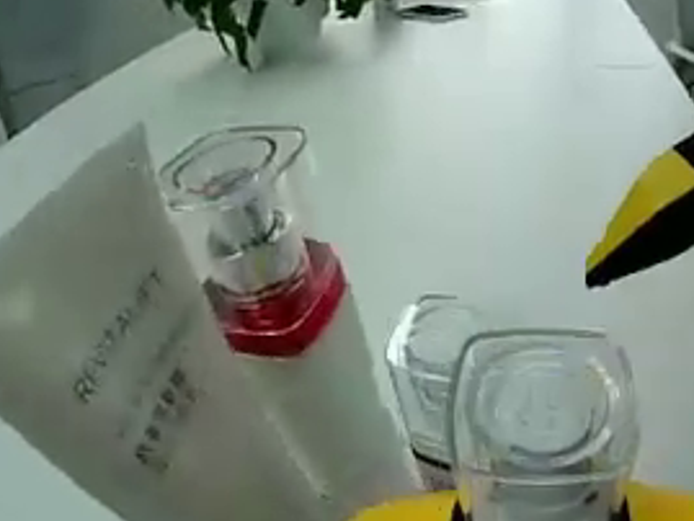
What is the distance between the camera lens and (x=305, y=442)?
0.163 metres

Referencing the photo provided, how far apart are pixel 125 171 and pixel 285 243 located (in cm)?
5.4

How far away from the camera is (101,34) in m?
2.636

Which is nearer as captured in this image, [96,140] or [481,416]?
[481,416]

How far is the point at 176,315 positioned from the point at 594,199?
0.350 metres

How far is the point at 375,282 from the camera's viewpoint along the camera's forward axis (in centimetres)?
35.6

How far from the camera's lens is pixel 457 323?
138 mm

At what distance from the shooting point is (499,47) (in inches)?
29.47

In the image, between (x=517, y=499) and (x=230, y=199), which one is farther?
(x=230, y=199)

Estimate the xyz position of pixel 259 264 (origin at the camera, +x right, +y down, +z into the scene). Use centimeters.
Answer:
(-2.3, 0.1, 14.1)

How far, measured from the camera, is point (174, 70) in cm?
101.1

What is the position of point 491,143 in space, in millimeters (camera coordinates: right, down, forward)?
(132, -110, 487)

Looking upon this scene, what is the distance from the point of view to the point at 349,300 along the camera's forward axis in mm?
163

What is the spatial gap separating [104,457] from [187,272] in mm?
44

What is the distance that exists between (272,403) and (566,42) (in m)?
0.775

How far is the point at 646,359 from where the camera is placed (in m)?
0.249

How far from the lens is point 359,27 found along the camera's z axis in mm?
1004

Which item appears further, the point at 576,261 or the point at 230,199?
the point at 576,261

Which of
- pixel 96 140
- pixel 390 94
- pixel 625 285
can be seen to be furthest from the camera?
pixel 96 140

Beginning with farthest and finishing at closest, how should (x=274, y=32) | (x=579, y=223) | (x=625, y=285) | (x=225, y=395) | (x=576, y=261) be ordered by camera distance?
(x=274, y=32) → (x=579, y=223) → (x=576, y=261) → (x=625, y=285) → (x=225, y=395)

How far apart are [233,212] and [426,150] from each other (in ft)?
1.281

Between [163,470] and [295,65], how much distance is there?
2.701 feet

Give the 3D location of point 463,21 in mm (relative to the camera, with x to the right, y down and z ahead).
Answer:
(194, -443, 930)
